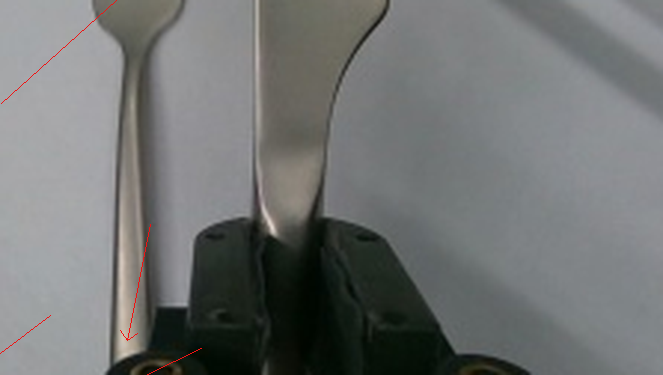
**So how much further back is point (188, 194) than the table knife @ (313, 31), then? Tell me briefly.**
I'd say 0.046 meters.

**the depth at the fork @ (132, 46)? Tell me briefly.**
Somewhere near 0.148 meters.

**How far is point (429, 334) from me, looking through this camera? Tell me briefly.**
That's 0.074 meters.

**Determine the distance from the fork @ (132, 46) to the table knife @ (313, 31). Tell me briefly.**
0.070 meters

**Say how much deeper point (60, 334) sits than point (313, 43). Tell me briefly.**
My estimate is 0.039 meters.

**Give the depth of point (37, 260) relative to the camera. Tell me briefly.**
Depth: 0.137 meters.

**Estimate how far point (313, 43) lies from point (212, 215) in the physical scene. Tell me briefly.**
Around 0.058 meters.

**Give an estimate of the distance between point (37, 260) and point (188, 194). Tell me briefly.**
roughly 0.038 meters

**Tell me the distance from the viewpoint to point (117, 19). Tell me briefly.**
That's 0.150 meters.

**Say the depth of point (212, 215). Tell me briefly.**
It's roughly 0.140 meters from the lens.

